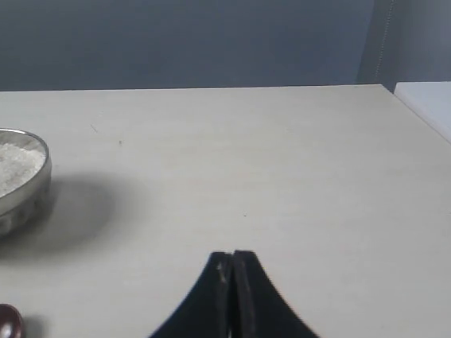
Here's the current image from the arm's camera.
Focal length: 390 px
Looking at the wrist camera feed, what's the up/down separation between the reddish-brown spoon @ column 2, row 321 and the gripper's pointing line? Reply in plain English.
=> Looks like 12.4 cm down.
how much to nudge the hand left or right for the steel bowl @ column 8, row 212
Reply in plain English.
=> Roughly 18.4 cm to the left for the steel bowl @ column 8, row 212.
How much more must the gripper move forward for its fingers to be level with the reddish-brown spoon @ column 2, row 321? Reply in plain English.
=> Roughly 12.7 cm.
Tell me the along-axis distance from the gripper's tips to the steel bowl @ column 8, row 212. Reply in plain English.
=> About 19.4 cm.
